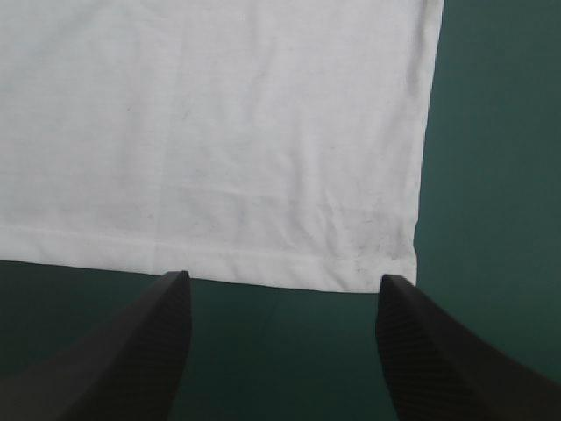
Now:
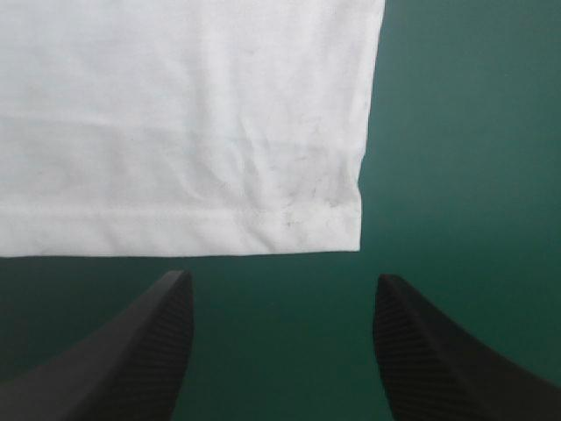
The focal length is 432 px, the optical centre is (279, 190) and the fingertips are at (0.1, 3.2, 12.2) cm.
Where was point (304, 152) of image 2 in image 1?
[370, 216]
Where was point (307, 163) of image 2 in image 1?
[372, 225]
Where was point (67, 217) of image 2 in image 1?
[209, 253]
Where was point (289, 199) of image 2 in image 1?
[359, 251]
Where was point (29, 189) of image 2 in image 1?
[188, 233]
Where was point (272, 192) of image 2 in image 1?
[346, 245]
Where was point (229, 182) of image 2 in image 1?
[315, 236]
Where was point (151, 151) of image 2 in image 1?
[264, 212]
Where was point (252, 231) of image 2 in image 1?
[331, 273]
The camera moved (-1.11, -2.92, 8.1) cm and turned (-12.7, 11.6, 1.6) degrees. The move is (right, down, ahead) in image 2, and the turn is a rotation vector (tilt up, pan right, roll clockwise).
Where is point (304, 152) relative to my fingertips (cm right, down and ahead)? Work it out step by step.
In image 1: (370, 216)
Lens distortion: small
With the camera's turn undone = (370, 216) rotated by (12.7, -11.6, -1.6) degrees = (281, 118)
Parallax in y = 118 - 152 = -34 px
Pixels from centre = 118 - 190 = -72 px
Depth = (focal length · move down - pixels from centre · move ahead) / parallax = (432 · (-2.92) - (-72) · 8.1) / (-34) = (-1261.44 - (-583.2)) / (-34) = -678.24 / (-34) = 19.9 cm
Right of the camera = (x - centre x) · depth / focal length = (304 - 279) · 19.9 / 432 = 1.2 cm
Down from the camera = (y - centre y) · depth / focal length = (152 - 190) · 19.9 / 432 = -1.8 cm
From the fingertips = (right, down, depth) - fingertips = (1.2, -1.8, 19.9) - (0.1, 3.2, 12.2) = (1.1, -5.0, 7.7) cm
Between the fingers? no
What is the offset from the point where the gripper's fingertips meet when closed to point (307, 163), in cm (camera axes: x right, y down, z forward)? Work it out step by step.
In image 1: (372, 225)
Lens distortion: small
With the camera's turn undone = (372, 225) rotated by (12.7, -11.6, -1.6) degrees = (283, 127)
Parallax in y = 127 - 163 = -36 px
Pixels from centre = 127 - 190 = -63 px
Depth = (focal length · move down - pixels from centre · move ahead) / parallax = (432 · (-2.92) - (-63) · 8.1) / (-36) = (-1261.44 - (-510.3)) / (-36) = -751.14 / (-36) = 20.9 cm
Right of the camera = (x - centre x) · depth / focal length = (307 - 279) · 20.9 / 432 = 1.4 cm
Down from the camera = (y - centre y) · depth / focal length = (163 - 190) · 20.9 / 432 = -1.3 cm
From the fingertips = (right, down, depth) - fingertips = (1.4, -1.3, 20.9) - (0.1, 3.2, 12.2) = (1.3, -4.5, 8.7) cm
Between the fingers? no
